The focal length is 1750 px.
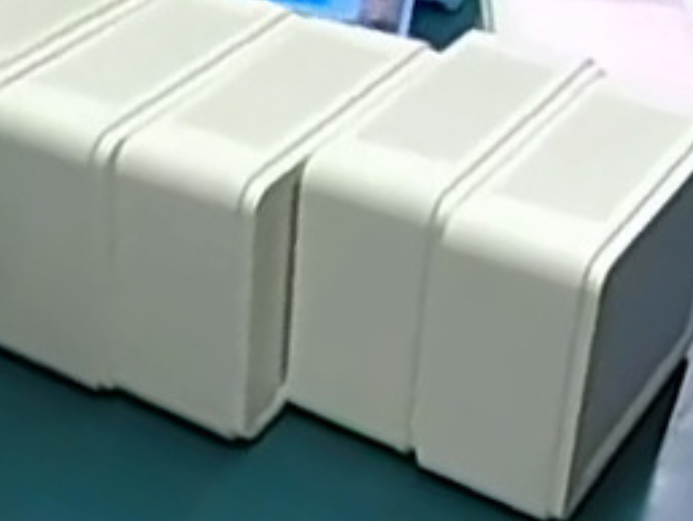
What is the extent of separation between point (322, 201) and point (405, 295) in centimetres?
4.1

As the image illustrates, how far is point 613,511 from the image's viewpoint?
59.4 cm

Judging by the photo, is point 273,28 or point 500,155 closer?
point 500,155

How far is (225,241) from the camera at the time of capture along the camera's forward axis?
555mm

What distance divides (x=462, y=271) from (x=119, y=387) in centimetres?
13.6

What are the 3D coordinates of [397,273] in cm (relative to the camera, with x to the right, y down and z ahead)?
(1.6, 0.4, 56.3)

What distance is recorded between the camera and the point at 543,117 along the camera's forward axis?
585 millimetres

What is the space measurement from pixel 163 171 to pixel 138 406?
0.313 feet

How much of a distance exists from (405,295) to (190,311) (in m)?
0.072

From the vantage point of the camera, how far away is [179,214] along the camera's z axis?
55.7 centimetres

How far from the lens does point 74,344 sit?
60.9 centimetres

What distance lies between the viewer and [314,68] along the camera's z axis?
0.613 meters

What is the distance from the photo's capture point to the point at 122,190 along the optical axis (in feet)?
1.855

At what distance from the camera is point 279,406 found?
0.615 m

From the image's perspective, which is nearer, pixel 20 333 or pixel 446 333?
pixel 446 333

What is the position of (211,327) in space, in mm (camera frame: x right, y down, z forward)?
(-44, 22, 576)

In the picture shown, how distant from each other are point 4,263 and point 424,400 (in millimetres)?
155

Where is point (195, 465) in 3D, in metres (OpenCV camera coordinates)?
(-0.052, 0.070, 0.598)

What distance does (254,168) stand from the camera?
0.559 meters

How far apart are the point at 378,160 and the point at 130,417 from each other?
128 mm
